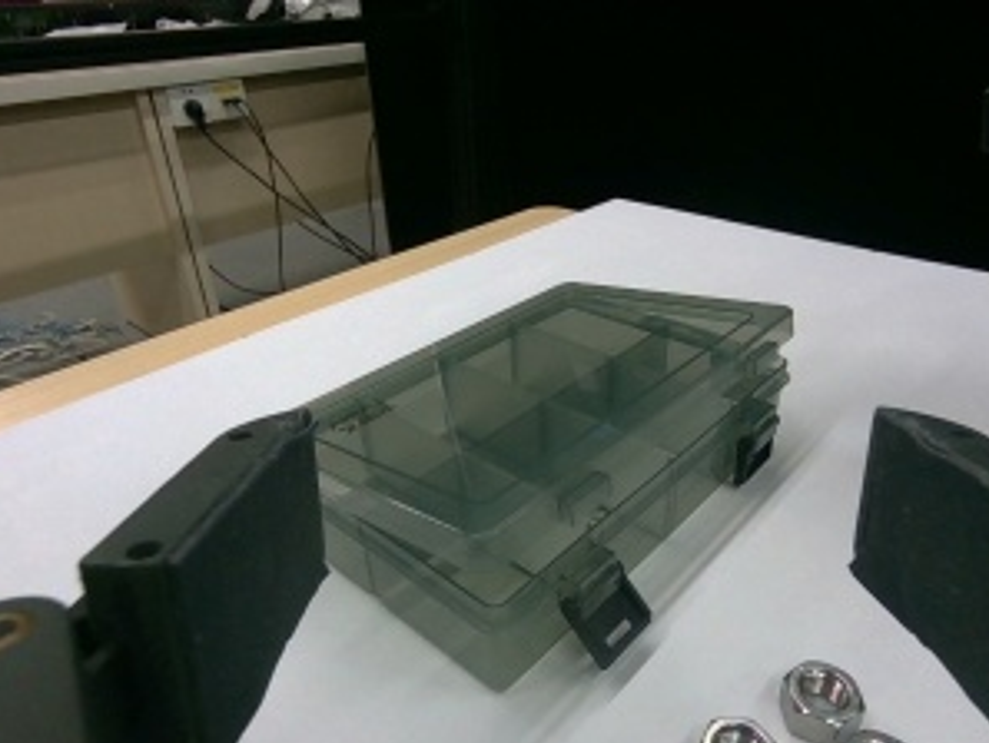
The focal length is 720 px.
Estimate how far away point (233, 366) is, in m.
0.422
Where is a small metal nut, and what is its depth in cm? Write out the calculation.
Location: (821, 694)
Edges: (792, 732), (848, 675)
Size in the image = sqrt((848 - 792)**2 + (732 - 675)**2) = 80 px
Real size ~ 2.5 cm
Distance from the camera = focal length * real size / size in the image = 720 * 2.5 / 80 = 22.5 cm
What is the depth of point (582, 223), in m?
0.648
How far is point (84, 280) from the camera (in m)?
1.541
